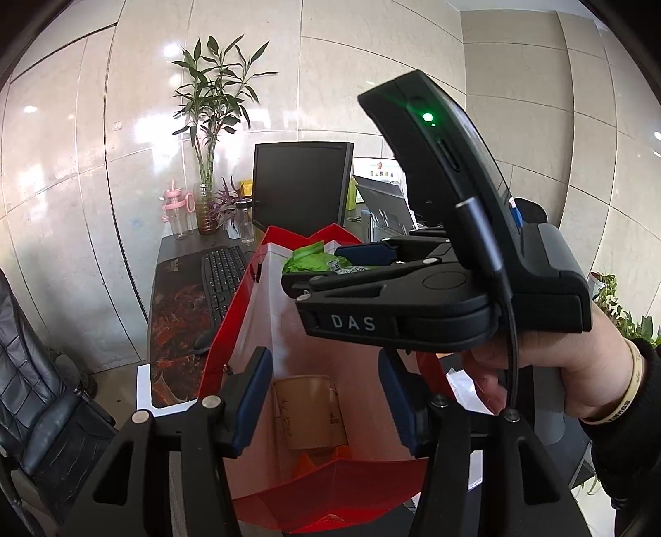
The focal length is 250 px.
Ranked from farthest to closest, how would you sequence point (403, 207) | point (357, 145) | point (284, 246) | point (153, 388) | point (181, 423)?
point (357, 145), point (403, 207), point (153, 388), point (284, 246), point (181, 423)

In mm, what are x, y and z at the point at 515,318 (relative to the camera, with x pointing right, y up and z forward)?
(65, -11, 69)

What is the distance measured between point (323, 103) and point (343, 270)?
1403mm

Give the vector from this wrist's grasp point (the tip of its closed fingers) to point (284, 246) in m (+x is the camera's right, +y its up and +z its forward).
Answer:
(-0.043, 0.077, 0.130)

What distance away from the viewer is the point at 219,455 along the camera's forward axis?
0.185ft

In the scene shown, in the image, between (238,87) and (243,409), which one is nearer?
(243,409)

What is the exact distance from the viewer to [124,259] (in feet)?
3.34

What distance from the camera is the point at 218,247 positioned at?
950 millimetres

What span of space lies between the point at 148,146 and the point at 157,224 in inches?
15.75

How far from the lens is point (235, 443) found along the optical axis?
6.0cm

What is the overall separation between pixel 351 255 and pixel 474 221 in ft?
0.46

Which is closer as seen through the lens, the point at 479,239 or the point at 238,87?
the point at 479,239

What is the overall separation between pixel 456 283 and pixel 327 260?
0.12m

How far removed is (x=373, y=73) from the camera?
3.824ft

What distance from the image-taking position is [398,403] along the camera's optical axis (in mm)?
81

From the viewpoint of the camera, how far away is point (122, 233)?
955 millimetres

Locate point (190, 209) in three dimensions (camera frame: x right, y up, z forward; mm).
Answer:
(-649, 372, 1056)

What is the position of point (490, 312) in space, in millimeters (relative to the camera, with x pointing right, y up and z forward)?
(52, -8, 68)

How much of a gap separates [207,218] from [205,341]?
775 mm

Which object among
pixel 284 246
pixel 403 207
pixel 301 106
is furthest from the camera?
pixel 301 106

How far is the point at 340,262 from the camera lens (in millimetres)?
198

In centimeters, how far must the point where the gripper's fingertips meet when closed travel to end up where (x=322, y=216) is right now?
45.5

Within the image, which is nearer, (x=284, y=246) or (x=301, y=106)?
(x=284, y=246)

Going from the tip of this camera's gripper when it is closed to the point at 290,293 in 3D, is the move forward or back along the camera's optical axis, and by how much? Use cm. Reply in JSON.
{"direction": "forward", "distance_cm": 4.9}

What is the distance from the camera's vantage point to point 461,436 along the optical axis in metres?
0.06

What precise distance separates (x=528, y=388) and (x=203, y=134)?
132.9 cm

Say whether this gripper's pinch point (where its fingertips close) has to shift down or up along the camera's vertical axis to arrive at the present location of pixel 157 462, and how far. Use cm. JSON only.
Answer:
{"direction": "down", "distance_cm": 1.7}
